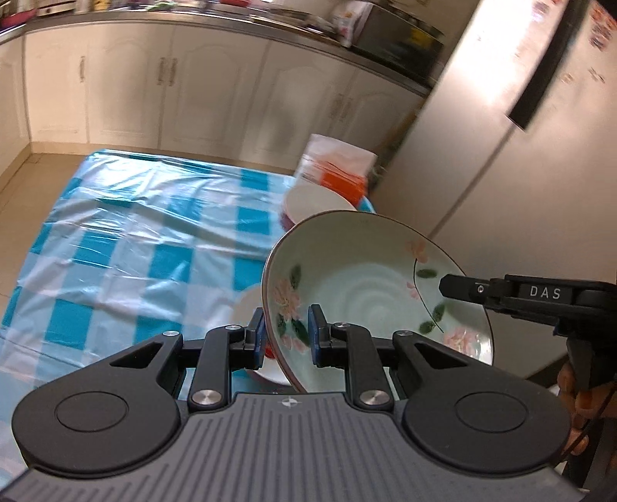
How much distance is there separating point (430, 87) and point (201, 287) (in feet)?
4.28

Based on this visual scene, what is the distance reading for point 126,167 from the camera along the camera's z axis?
41.5 centimetres

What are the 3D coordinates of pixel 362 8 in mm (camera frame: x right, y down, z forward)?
(260, -1025, 916)

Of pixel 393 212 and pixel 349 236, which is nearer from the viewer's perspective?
pixel 349 236

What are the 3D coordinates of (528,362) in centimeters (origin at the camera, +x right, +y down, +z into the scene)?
(49.5, 23.9, 47.0)

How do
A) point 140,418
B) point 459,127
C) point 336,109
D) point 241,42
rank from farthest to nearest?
point 336,109
point 241,42
point 459,127
point 140,418

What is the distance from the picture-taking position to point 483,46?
23.49 inches

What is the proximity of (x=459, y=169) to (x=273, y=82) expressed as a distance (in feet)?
2.40

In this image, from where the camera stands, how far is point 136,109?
0.93m

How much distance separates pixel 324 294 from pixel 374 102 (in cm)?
116.5

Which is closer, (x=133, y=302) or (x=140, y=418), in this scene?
(x=140, y=418)

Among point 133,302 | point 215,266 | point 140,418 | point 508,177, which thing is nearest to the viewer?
point 140,418

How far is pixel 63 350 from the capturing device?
0.22 metres

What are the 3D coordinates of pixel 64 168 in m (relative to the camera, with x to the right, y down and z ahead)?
(-1.042, -0.371, 0.963)

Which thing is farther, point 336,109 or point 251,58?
point 336,109

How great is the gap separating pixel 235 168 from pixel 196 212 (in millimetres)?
142

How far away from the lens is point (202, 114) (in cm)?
103.0

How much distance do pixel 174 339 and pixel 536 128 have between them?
2.550 ft

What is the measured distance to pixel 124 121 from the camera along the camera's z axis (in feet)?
3.14

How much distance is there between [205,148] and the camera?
1.16 m

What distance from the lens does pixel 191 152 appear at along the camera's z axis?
1154mm

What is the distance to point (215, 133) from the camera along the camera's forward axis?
111.1 centimetres

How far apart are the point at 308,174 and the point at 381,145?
38.11 inches
